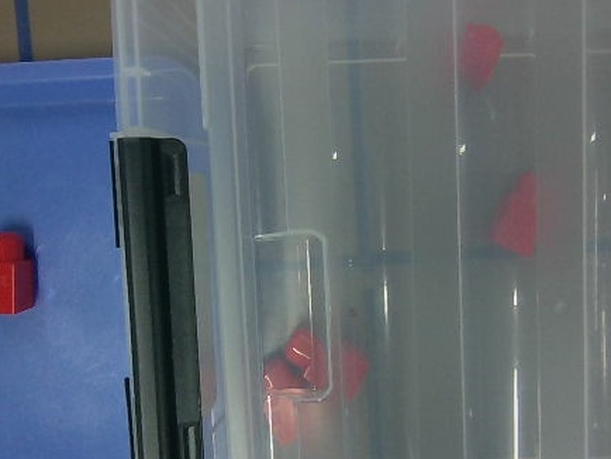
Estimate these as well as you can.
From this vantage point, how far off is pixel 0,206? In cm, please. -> Somewhere near 48.4 centimetres.
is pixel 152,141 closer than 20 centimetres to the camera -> No
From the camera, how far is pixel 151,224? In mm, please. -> Close to 284 millimetres.
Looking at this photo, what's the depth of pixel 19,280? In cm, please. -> Maybe 47.4 centimetres.
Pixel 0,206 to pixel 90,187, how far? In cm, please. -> Estimated: 6.9 centimetres.
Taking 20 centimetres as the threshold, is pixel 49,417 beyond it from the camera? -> Yes
